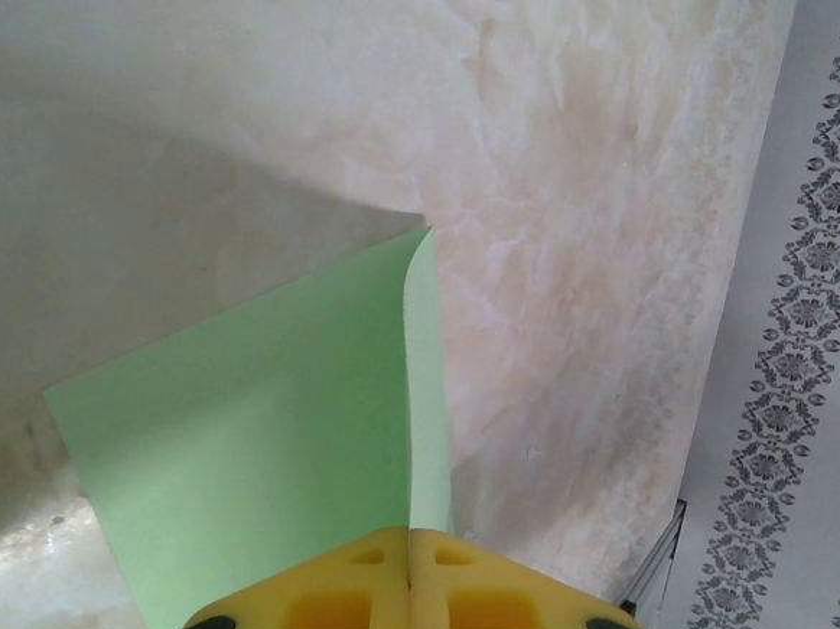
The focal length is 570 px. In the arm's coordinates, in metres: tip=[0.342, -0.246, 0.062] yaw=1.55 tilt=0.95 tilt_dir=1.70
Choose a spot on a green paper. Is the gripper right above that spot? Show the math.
Green paper: pixel (272, 433)
Spot straight below the gripper: (236, 472)
Error right in the picture ~ 0.010 m
Error up in the picture ~ 0.005 m
Picture right, in the arm's axes = (cos(yaw), sin(yaw)) = (cos(1.55), sin(1.55)) = (0.021, 1.000)
Picture up, in the arm's axes = (-sin(yaw), cos(yaw)) = (-1.000, 0.021)
Move = error right * picture right + error up * picture up = 0.010 * (0.021, 1.000) + 0.005 * (-1.000, 0.021) = (-0.005, 0.010) m
Target = tip + move = (0.342, -0.246) + (-0.005, 0.010) = (0.337, -0.236) m
Distance to move = sqrt((-0.005)**2 + 0.010**2) = 0.011 m
Lined up (within 0.02 m)? 0.011 < 0.02, so yes
